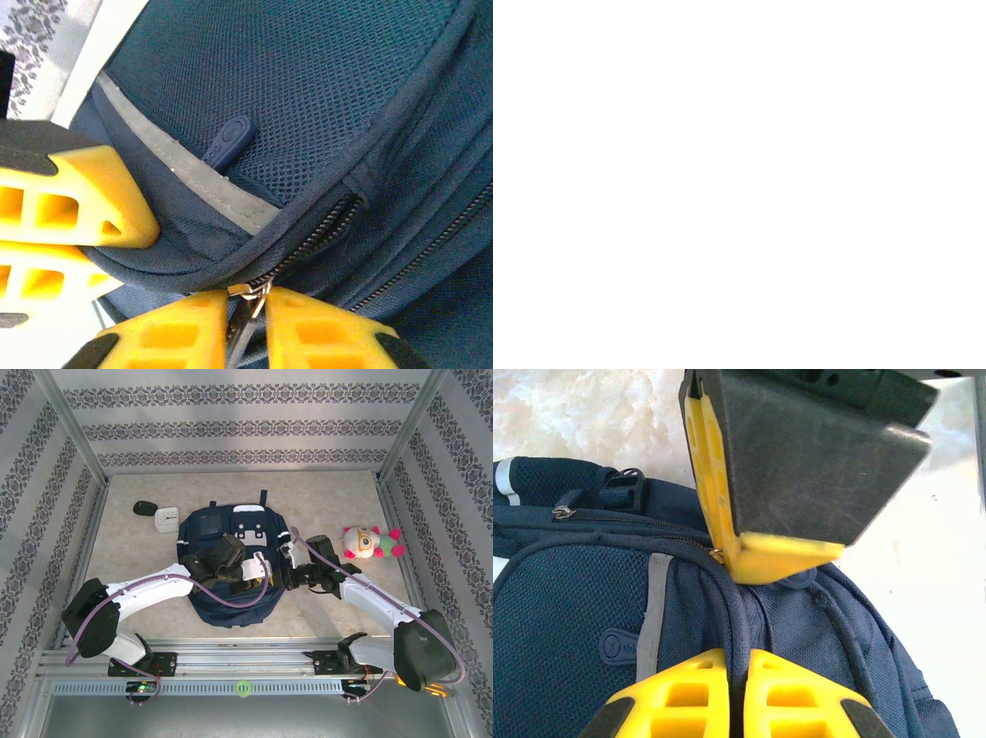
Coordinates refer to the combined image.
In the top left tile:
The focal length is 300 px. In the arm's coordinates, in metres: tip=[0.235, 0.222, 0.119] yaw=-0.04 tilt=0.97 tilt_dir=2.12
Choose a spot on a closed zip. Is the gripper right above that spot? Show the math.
Closed zip: pixel (323, 226)
Spot straight below the gripper: (248, 301)
Error right in the picture ≈ 0.029 m
Error up in the picture ≈ 0.019 m
Picture right, in the arm's axes = (cos(yaw), sin(yaw)) = (cos(-0.04), sin(-0.04)) = (0.999, -0.040)
Picture up, in the arm's axes = (-sin(yaw), cos(yaw)) = (0.040, 0.999)
Move = error right × picture right + error up × picture up = 0.029 × (0.999, -0.040) + 0.019 × (0.040, 0.999) = (0.030, 0.018) m
Goal = tip + move = (0.235, 0.222) + (0.030, 0.018) = (0.265, 0.240) m
Length of the move = √(0.030² + 0.018²) = 0.035 m
Lined up (within 0.02 m)? 0.035 ≥ 0.02, so no
